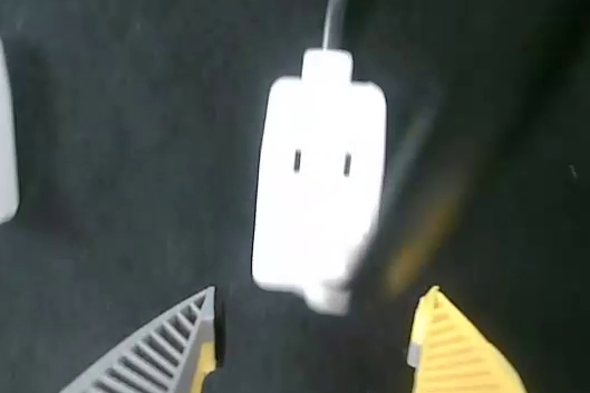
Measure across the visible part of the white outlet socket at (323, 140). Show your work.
Actual size ≈ 6.9 cm
Edge pixels: (307, 304), (333, 51)
Size in the image = √((333 − 307)² + (304 − 51)²) = 254 px
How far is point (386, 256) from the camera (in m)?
0.142
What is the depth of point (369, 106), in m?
0.119
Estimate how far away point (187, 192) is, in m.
0.142
